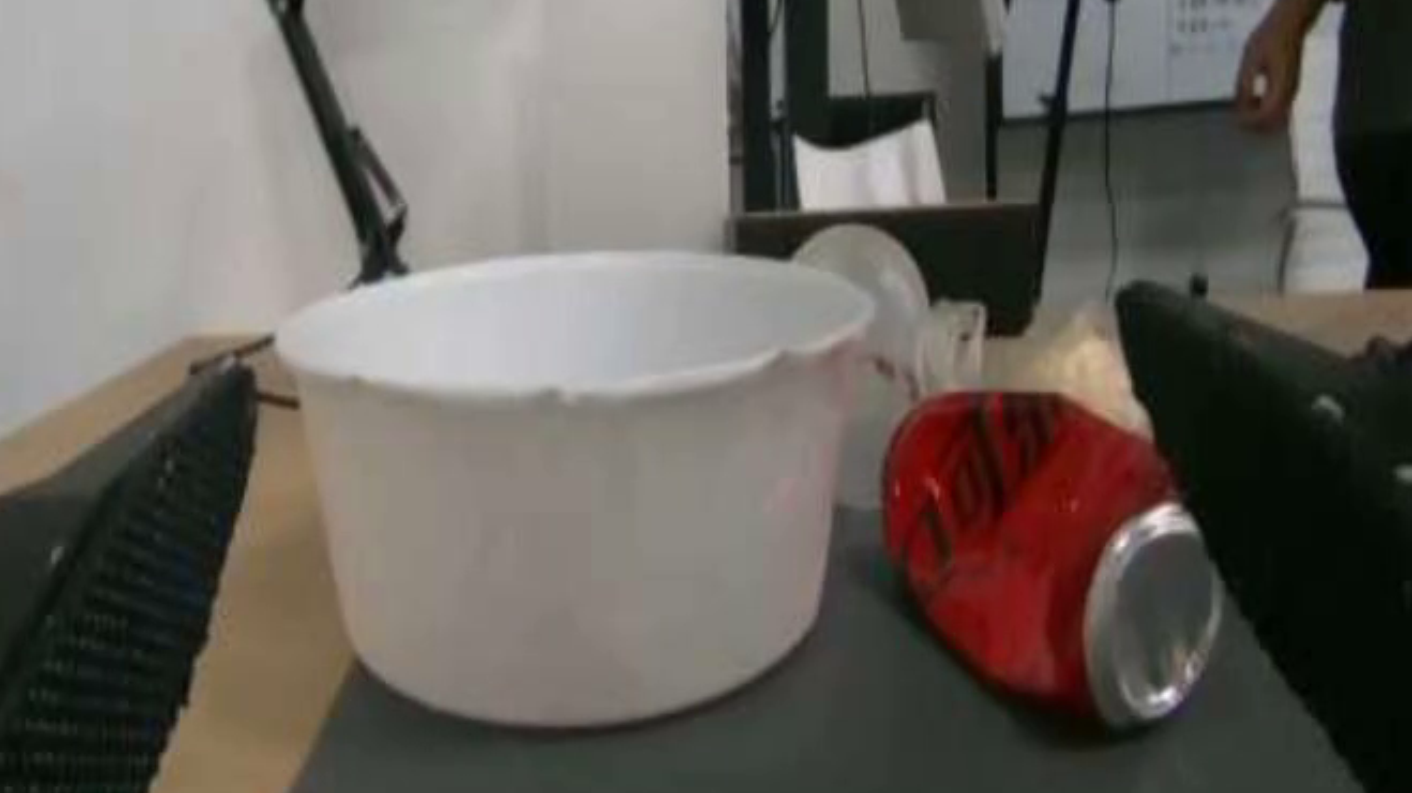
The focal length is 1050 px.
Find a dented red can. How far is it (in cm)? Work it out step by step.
Position in the image: (1044, 541)
Endpoints: (885, 493), (1221, 610)
Size in pixels = √((1221 - 885)² + (610 - 493)²) = 356 px
Real size ≈ 12.1 cm
Distance = focal length · real size / size in pixels = 1050 · 12.1 / 356 = 35.7 cm
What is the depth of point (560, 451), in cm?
29.8
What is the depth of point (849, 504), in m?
0.481
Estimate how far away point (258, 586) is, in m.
0.446
